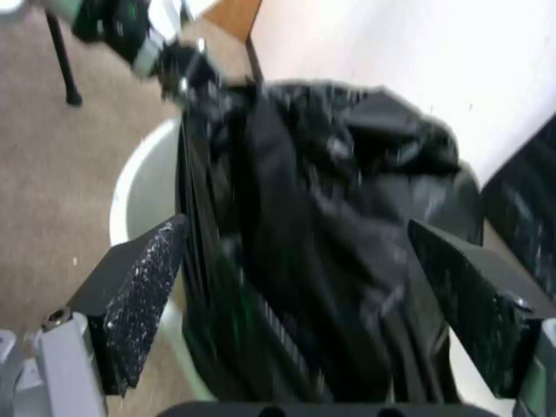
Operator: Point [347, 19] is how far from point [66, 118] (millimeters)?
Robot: 745
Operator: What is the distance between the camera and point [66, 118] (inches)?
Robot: 25.9
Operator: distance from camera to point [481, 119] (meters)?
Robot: 0.430
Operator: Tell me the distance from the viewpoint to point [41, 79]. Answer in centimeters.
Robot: 68.5
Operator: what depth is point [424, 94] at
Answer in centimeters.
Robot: 52.5
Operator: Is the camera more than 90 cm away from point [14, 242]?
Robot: No.
